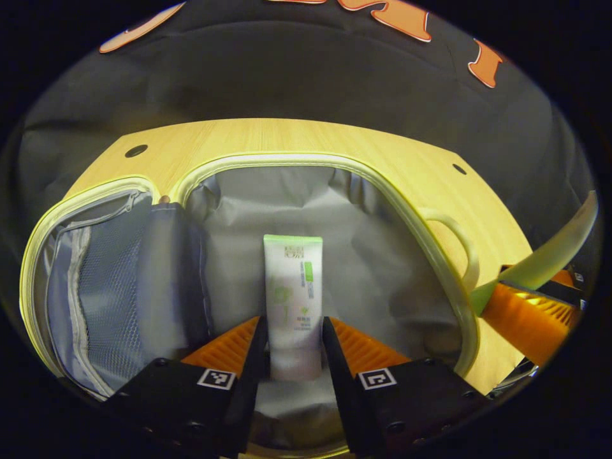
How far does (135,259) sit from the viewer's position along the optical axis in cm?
12.3

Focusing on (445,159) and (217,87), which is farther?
(445,159)

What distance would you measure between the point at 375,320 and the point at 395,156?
1.304 feet

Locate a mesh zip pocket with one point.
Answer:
(96, 280)

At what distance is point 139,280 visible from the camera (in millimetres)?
98

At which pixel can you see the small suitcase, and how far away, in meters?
(281, 159), 0.204 meters

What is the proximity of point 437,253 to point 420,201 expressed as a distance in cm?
20.7

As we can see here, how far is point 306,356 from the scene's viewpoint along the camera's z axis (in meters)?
0.122

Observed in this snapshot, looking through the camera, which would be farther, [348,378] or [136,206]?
[136,206]

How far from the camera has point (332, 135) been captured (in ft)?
1.360

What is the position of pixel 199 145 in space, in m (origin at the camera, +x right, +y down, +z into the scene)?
(-0.205, -0.188, 0.325)

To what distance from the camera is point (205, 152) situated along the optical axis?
314mm

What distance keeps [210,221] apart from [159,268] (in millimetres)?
99

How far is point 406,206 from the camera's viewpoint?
7.11 inches

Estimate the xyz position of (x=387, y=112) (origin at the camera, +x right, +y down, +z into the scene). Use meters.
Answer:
(0.222, -0.353, 0.424)

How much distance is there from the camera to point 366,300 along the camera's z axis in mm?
179

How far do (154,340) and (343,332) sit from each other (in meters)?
0.121

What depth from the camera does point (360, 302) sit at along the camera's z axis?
7.00 inches

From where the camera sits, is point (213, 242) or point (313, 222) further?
point (313, 222)
